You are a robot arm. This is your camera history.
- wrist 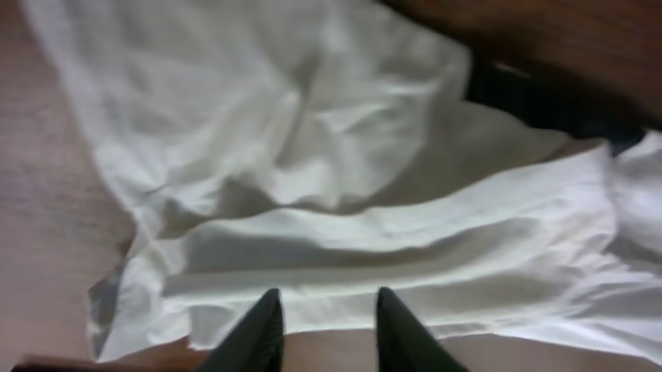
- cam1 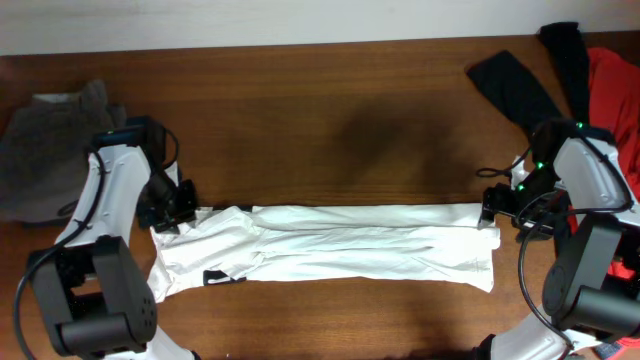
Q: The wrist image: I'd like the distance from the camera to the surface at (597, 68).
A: 129 mm.
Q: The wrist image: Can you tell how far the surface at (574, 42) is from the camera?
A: 124 mm.
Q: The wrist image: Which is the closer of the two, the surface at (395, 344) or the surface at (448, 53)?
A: The surface at (395, 344).
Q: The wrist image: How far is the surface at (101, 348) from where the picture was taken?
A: 161 mm.
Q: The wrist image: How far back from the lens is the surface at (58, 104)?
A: 136 mm.
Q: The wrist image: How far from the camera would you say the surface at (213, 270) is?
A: 133 mm.
